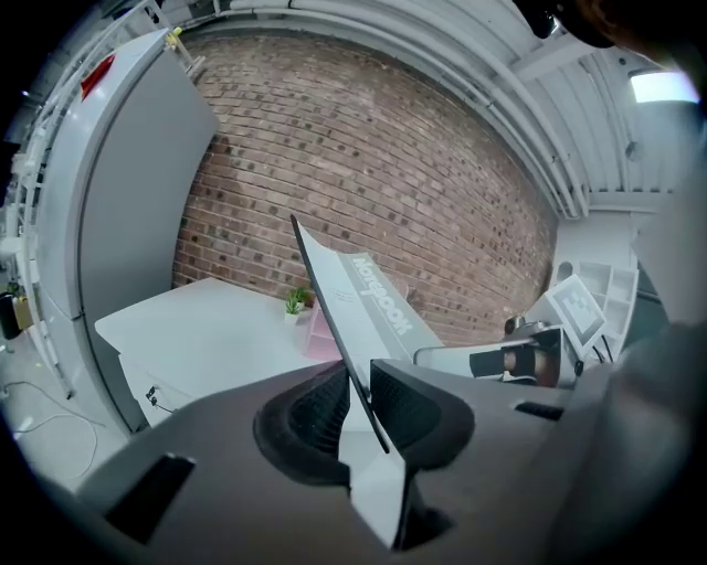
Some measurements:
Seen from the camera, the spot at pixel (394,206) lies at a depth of 0.811 meters.
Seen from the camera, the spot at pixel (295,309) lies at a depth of 0.569 meters.
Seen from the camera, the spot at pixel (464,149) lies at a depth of 0.834 meters.
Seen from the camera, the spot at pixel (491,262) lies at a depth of 1.057 meters.
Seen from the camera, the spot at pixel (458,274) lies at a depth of 0.996 meters.
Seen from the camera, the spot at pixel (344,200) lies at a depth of 0.749 meters.
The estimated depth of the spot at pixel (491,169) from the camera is 0.912 meters.
